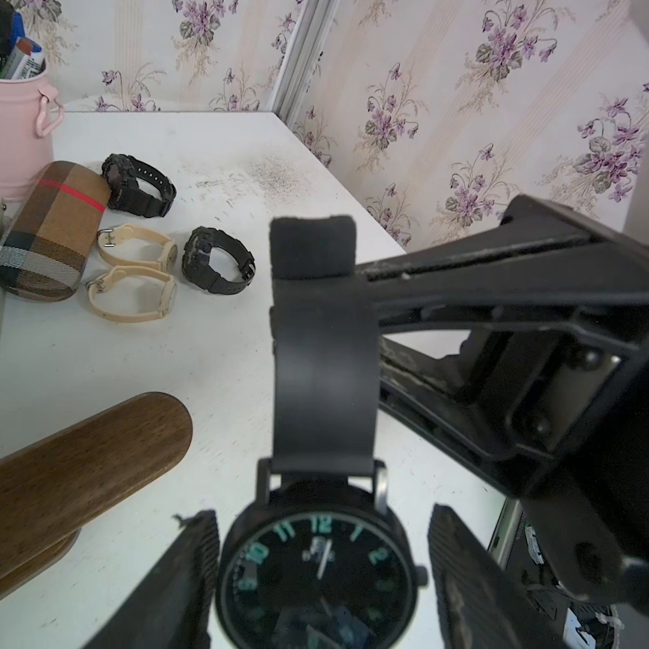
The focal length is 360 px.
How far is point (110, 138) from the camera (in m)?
0.481
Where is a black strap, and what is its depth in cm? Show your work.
Position in the image: (324, 355)
Edges: (324, 219), (325, 476)
Apparent span = √((325 - 324)² + (476 - 219)²) = 257 px
Physical span ≈ 5.0 cm
Depth = focal length × physical span / apparent span = 360 × 5.0 / 257 = 7.0 cm
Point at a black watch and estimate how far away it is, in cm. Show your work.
Position in the image: (205, 237)
Edges: (185, 245), (251, 281)
Apparent span = √((251 - 185)² + (281 - 245)²) = 75 px
Physical span ≈ 8.4 cm
Depth = focal length × physical span / apparent span = 360 × 8.4 / 75 = 40.3 cm
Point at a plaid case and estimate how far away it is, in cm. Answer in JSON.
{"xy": [43, 249], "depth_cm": 31.3}
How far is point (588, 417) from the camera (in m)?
0.086
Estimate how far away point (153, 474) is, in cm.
22.0
